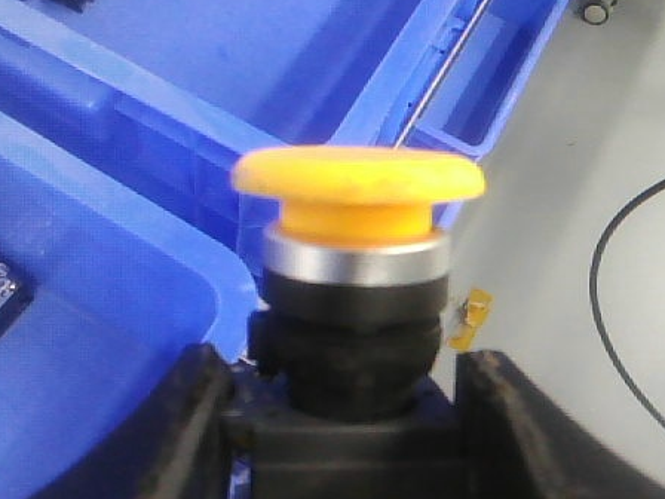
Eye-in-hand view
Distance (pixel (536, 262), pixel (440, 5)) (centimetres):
111.4
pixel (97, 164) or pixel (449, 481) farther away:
pixel (97, 164)
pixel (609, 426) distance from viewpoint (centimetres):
126.1
